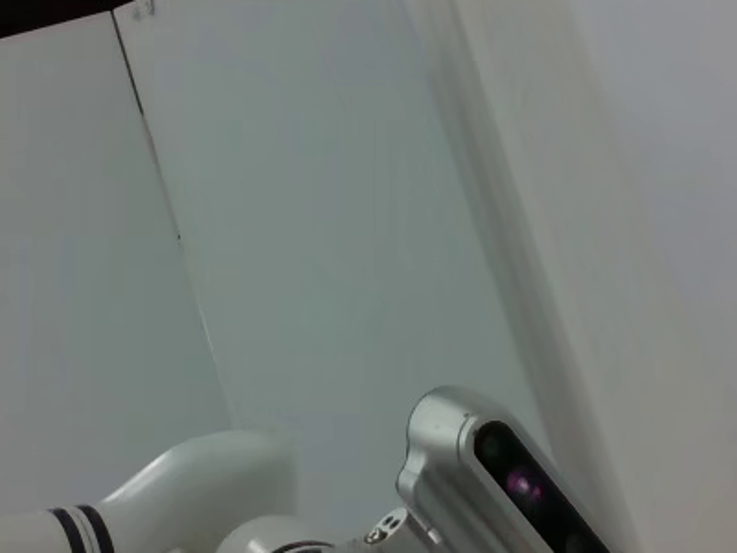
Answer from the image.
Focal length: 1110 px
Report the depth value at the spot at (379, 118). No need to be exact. 1.4 meters
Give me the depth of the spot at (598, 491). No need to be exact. 1.2 meters
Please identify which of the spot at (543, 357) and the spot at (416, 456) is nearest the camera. the spot at (416, 456)
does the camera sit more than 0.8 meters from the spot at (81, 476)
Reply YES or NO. YES
